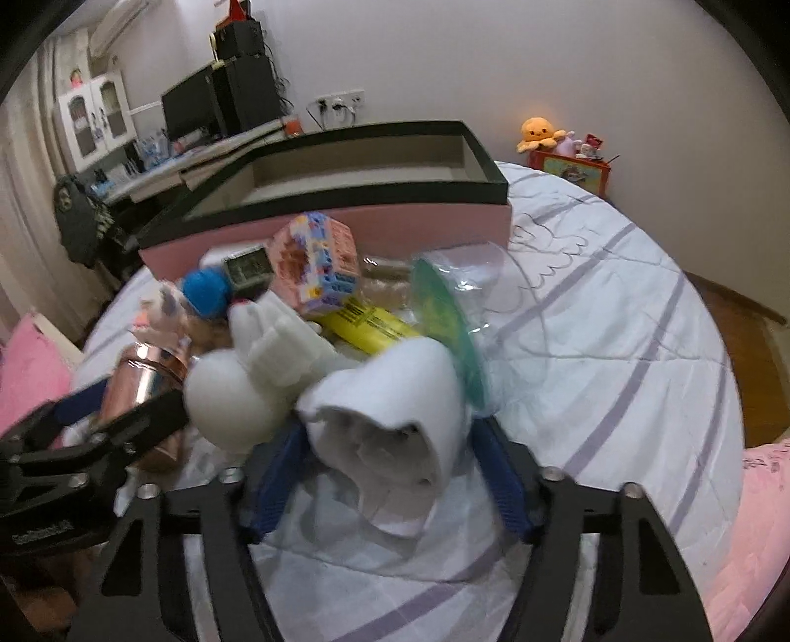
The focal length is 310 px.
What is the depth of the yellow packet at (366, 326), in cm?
15.5
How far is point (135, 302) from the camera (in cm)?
21.0
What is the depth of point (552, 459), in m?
0.099
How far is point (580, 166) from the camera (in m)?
0.844
